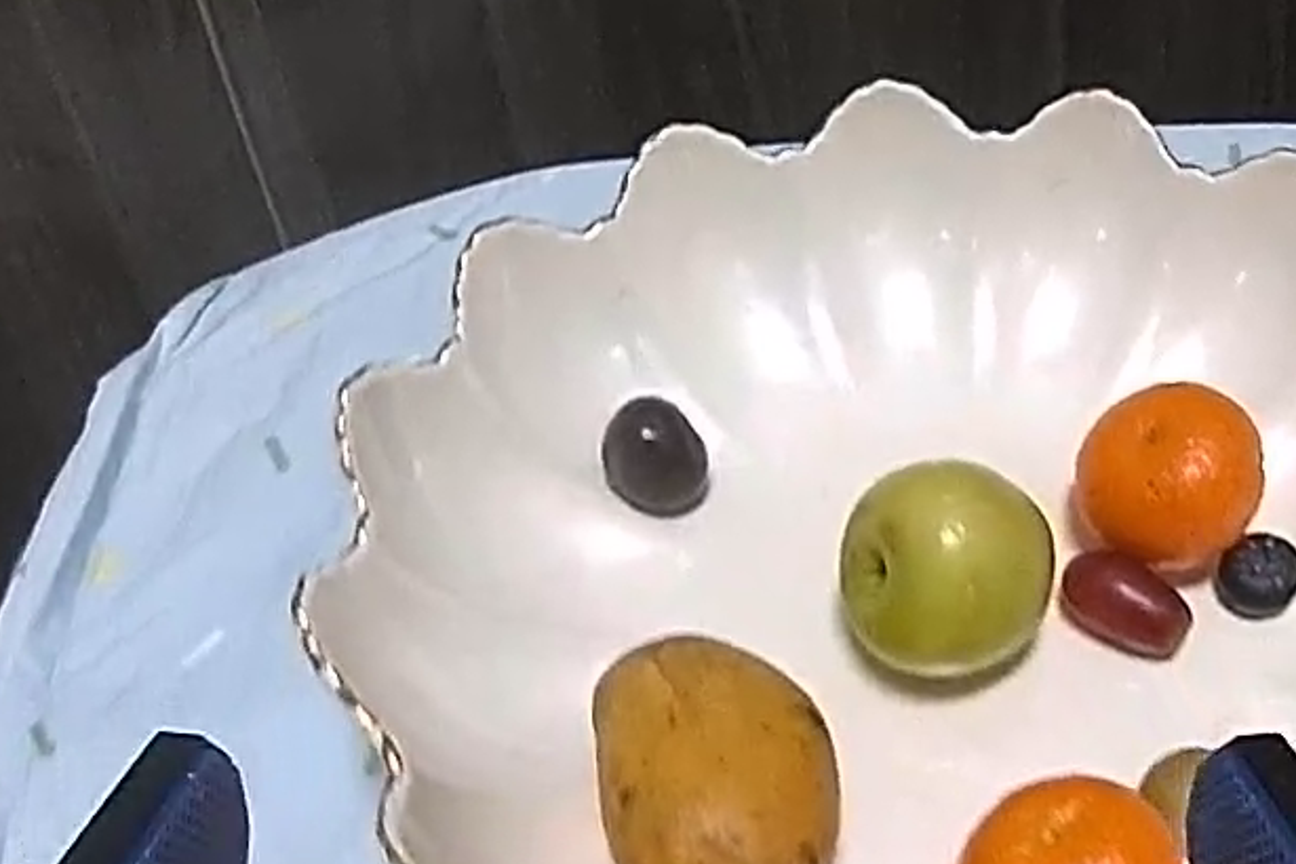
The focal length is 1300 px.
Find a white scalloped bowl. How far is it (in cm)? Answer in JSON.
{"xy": [877, 298], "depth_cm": 36.3}
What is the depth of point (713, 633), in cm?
31.0
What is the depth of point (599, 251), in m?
0.345
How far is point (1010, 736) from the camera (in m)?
0.279
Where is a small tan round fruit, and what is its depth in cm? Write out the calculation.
Location: (713, 753)
Edges: (601, 800), (836, 780)
Span in the image = √((836 - 601)² + (800 - 780)²) = 236 px
Physical span ≈ 4.6 cm
Distance from the camera = focal length · physical span / span in the image = 1300 · 4.6 / 236 = 25.3 cm
